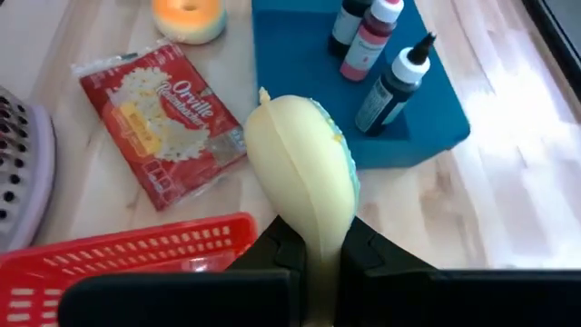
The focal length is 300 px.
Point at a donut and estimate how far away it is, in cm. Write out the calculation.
Position in the image: (191, 19)
Edges: (155, 22), (225, 22)
Size in pixels = 225 - 155 = 70 px
Physical size ≈ 7.6 cm
Distance = focal length · physical size / size in pixels = 300 · 7.6 / 70 = 32.6 cm
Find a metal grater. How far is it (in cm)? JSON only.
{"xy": [27, 136], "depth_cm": 22.3}
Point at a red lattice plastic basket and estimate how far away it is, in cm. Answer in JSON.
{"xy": [198, 245], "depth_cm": 22.1}
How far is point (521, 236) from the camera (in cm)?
29.1
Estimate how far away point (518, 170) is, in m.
0.33
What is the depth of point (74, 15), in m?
0.33
